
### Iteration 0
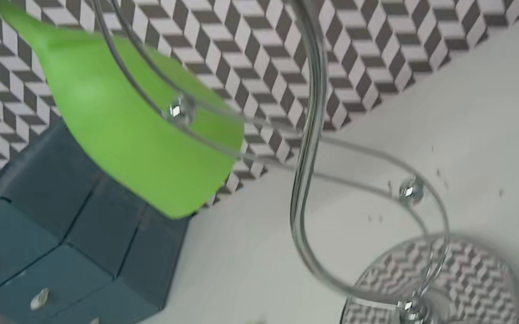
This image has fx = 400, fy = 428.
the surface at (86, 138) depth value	9.3 inches.

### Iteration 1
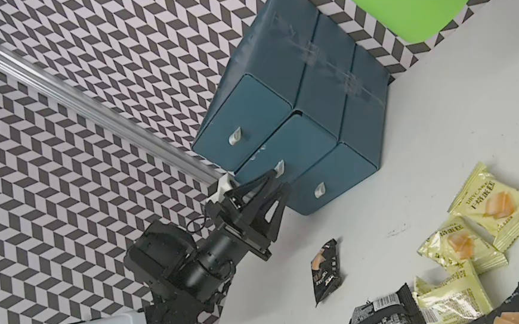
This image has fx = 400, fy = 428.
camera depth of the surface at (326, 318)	18.6 inches.
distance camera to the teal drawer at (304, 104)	20.6 inches.

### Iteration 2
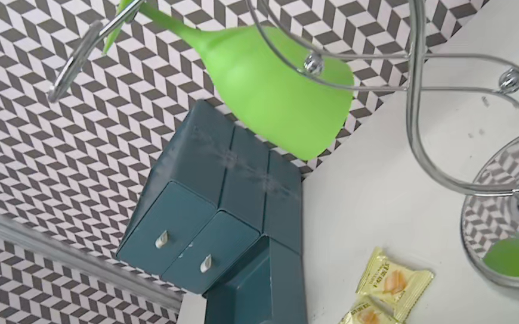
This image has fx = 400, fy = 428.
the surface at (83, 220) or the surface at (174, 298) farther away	The surface at (174, 298).
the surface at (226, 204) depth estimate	22.6 inches.

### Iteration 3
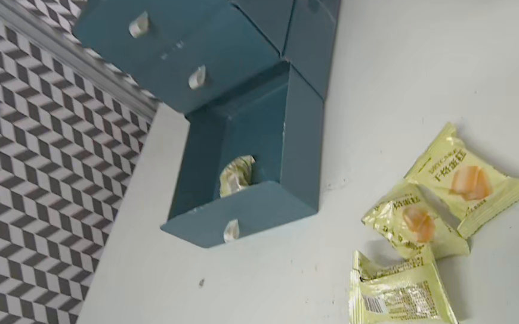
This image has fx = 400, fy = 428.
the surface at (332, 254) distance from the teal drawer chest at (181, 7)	10.5 inches.

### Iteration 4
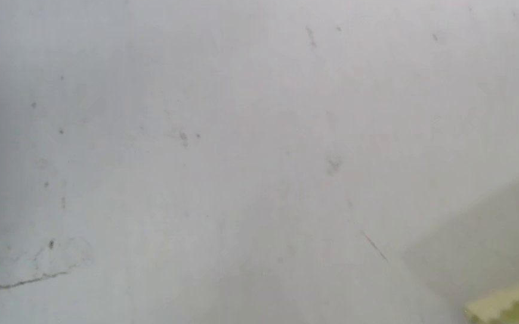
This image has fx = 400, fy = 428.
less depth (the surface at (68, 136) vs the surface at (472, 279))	The surface at (472, 279).
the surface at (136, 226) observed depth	4.2 inches.
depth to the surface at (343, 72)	4.5 inches.

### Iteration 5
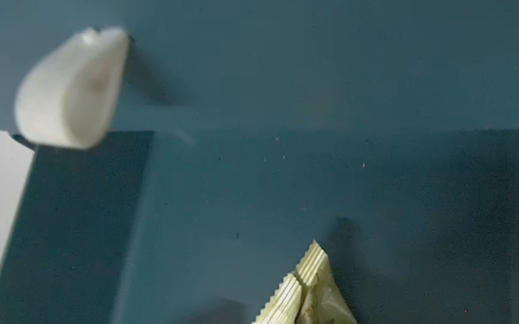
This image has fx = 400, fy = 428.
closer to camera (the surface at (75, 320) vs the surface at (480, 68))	The surface at (480, 68).
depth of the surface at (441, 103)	2.9 inches.
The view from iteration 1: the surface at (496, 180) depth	13.8 inches.
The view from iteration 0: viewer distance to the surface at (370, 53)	20.7 inches.
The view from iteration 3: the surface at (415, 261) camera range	10.8 inches.
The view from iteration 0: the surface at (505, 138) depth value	14.4 inches.
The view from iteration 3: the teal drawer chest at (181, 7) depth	16.3 inches.
